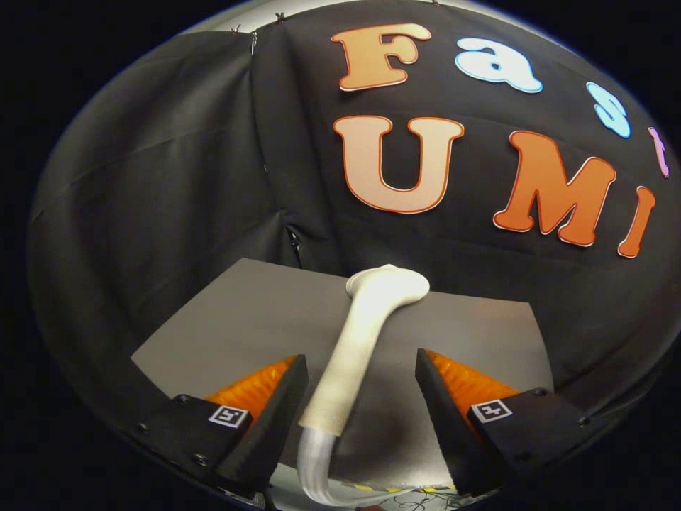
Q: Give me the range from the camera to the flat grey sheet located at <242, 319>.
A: It's 11.6 in away.
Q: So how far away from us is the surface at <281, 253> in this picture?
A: The depth is 36.1 in.
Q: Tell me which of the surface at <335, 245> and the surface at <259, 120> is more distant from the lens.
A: the surface at <335, 245>
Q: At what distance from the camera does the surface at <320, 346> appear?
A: Its depth is about 9.7 in.
